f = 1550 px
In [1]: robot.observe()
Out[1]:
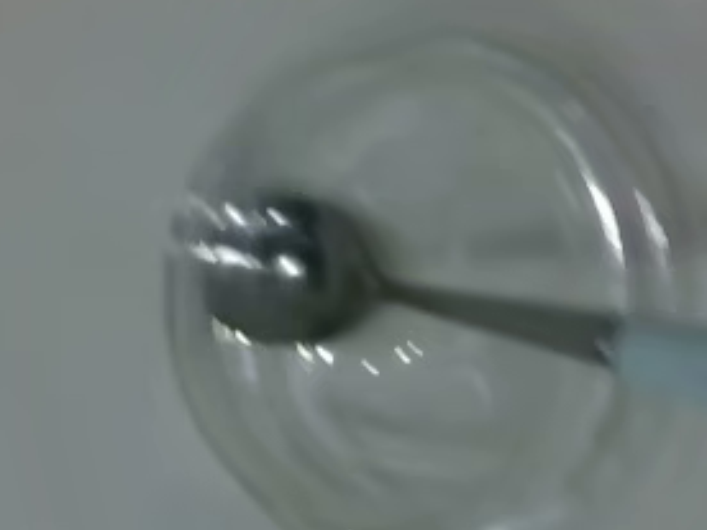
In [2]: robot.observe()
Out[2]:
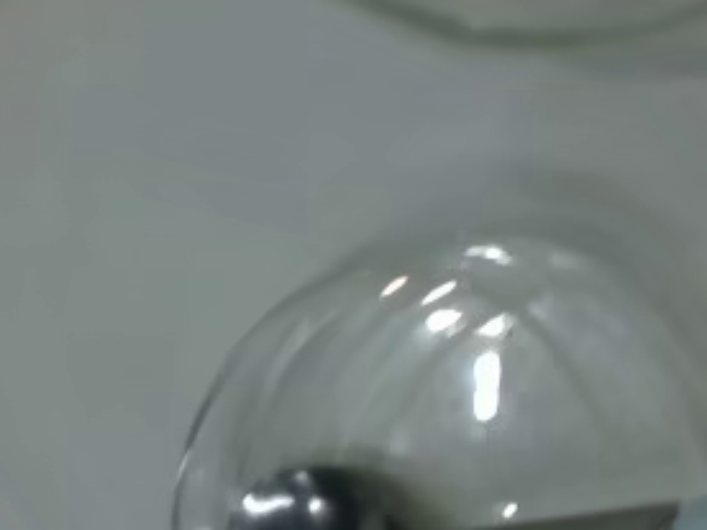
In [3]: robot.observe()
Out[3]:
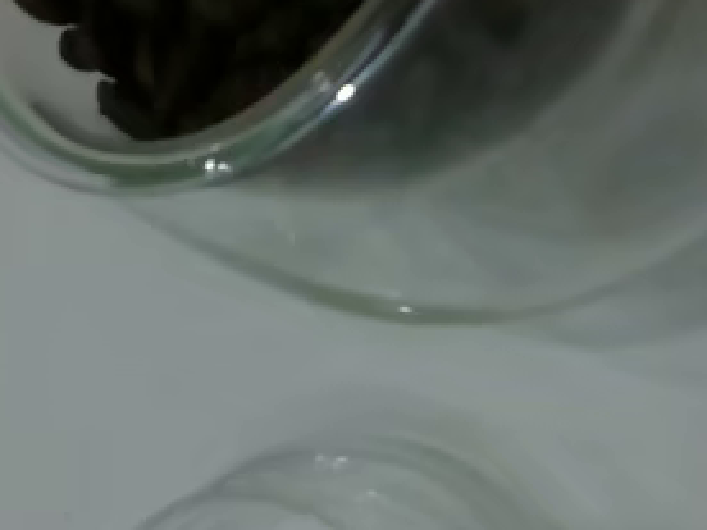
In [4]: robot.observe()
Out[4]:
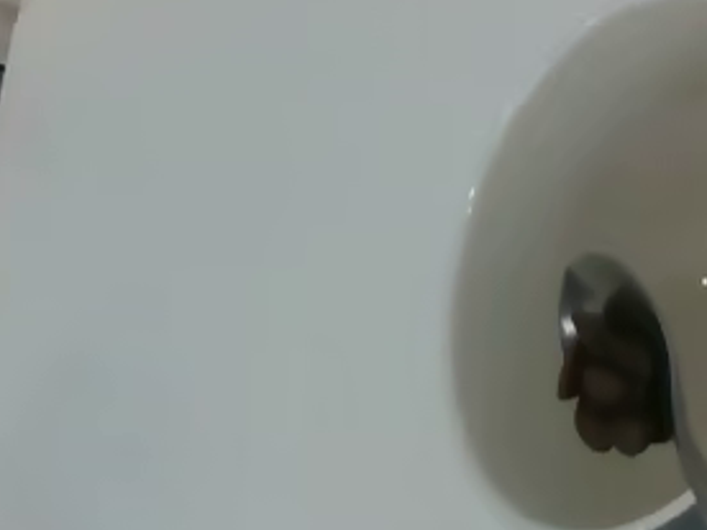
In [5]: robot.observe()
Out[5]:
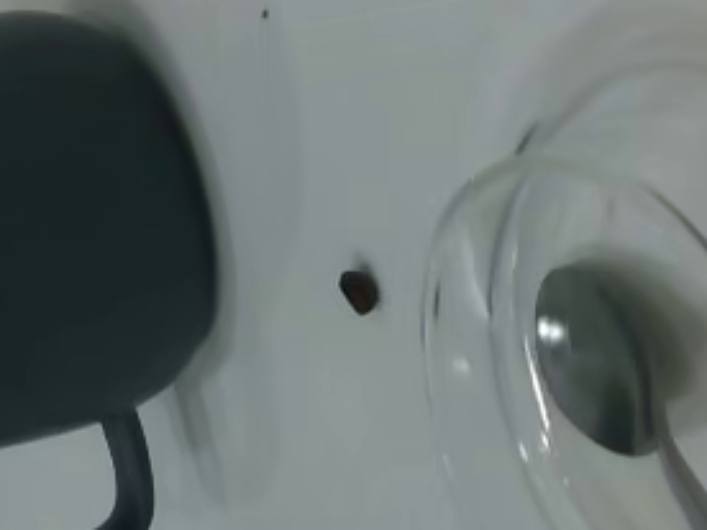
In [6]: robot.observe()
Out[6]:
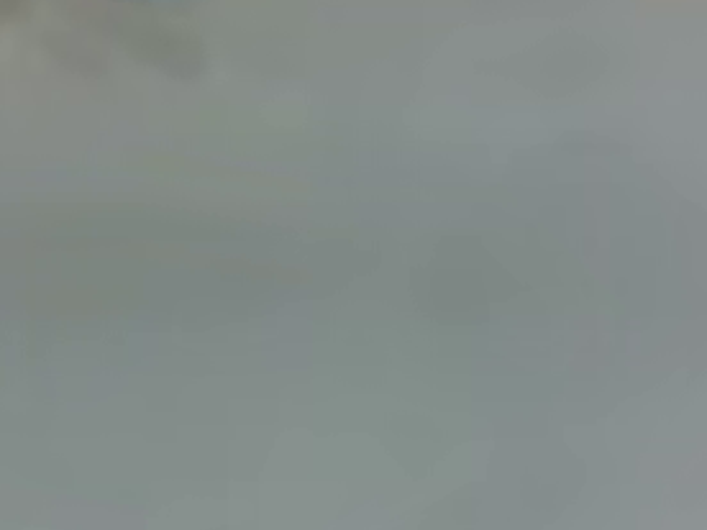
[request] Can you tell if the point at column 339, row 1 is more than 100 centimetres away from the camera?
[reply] Nope.
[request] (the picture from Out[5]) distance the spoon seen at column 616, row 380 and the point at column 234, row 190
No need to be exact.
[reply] 12 centimetres.
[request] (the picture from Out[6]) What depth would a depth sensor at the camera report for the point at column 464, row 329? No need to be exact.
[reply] 48 centimetres.
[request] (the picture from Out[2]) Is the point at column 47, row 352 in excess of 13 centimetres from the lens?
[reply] Yep.
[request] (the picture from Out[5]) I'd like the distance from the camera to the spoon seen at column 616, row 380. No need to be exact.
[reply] 21 centimetres.
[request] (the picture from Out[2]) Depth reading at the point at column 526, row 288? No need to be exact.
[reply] 21 centimetres.
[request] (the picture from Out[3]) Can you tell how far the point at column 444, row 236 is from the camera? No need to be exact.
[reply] 22 centimetres.
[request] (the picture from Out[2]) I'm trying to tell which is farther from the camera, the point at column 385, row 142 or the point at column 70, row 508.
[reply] The point at column 70, row 508.
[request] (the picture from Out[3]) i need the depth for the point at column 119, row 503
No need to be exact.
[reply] 25 centimetres.
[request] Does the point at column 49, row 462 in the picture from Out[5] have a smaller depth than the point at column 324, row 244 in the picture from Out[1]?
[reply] Nope.
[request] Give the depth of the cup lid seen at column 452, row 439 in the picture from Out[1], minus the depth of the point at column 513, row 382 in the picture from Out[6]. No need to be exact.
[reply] -20 centimetres.
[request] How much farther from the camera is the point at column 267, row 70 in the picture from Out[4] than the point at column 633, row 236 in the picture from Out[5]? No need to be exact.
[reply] 30 centimetres.
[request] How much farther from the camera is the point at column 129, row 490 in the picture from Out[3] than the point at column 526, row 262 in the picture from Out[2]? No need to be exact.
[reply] 4 centimetres.
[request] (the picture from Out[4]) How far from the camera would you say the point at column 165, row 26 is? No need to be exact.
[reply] 59 centimetres.
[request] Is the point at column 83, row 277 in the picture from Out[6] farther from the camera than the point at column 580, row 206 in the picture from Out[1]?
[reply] Yep.
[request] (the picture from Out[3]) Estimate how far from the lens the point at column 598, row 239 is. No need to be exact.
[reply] 21 centimetres.
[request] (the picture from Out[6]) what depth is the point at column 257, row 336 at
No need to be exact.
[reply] 47 centimetres.
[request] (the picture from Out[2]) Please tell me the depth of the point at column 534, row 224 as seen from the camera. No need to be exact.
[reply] 21 centimetres.
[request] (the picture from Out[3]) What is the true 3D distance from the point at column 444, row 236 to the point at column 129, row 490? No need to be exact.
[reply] 7 centimetres.
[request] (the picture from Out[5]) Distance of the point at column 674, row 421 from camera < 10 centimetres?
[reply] Nope.
